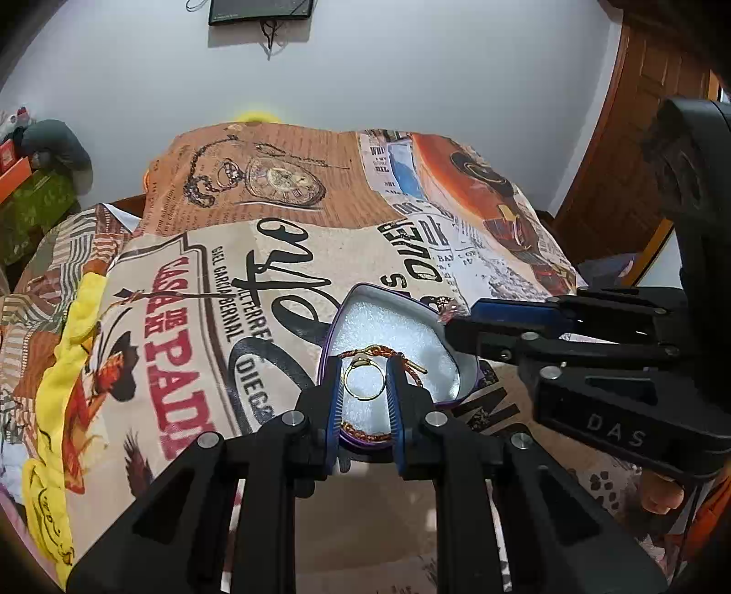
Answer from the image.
**From where this photo was taken, how far away is the point at (348, 145)? Use m. Number only.**
0.565

**What's nearer the camera in this picture, the point at (359, 336) or the point at (470, 442)?**
point at (470, 442)

**Would you say the point at (425, 361) sits under 0.12 m away from the camera?**
No.

**Along the viewing direction, how far away is the point at (129, 241)? Use m. Number only.**
0.253

**Determine whether the point at (429, 160) is located at a distance greater than 0.2 m from the camera.**
Yes.

**If I'm looking through this camera, how far away is the point at (400, 213)? Use m. Number only.**
0.369

